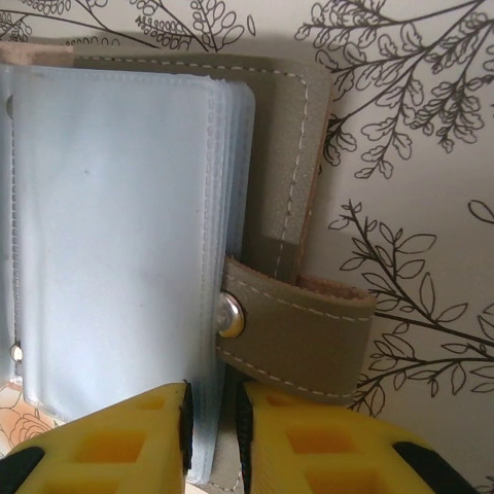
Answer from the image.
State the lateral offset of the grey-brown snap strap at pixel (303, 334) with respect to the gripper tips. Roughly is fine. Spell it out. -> right by fifteen millimetres
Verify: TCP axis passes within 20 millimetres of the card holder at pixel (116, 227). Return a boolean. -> false
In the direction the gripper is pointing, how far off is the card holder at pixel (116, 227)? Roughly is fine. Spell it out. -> twelve millimetres
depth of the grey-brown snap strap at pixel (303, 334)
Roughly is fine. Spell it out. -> seventy-two millimetres
